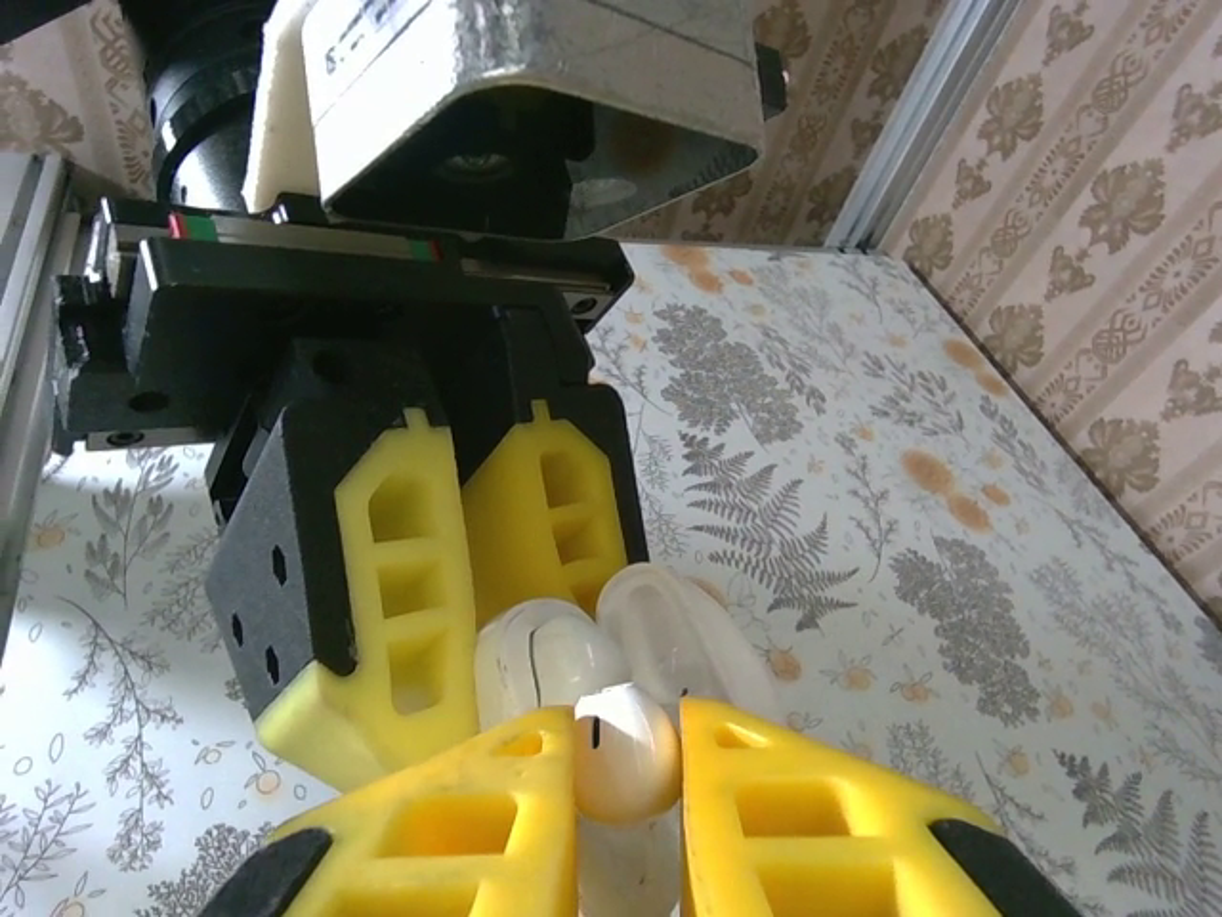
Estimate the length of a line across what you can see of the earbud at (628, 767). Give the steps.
Real size: about 1.5 cm
Endpoints: (628, 684), (628, 824)
Size in pixels = 824 - 684 = 140 px
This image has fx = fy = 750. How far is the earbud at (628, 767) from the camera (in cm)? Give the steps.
Distance = focal length * real size / size in pixels = 750 * 1.5 / 140 = 8.0 cm
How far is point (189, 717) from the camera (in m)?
0.317
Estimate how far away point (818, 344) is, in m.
0.624
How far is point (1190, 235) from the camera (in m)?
0.535
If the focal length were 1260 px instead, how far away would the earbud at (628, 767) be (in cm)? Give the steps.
Distance = focal length * real size / size in pixels = 1260 * 1.5 / 140 = 13.5 cm
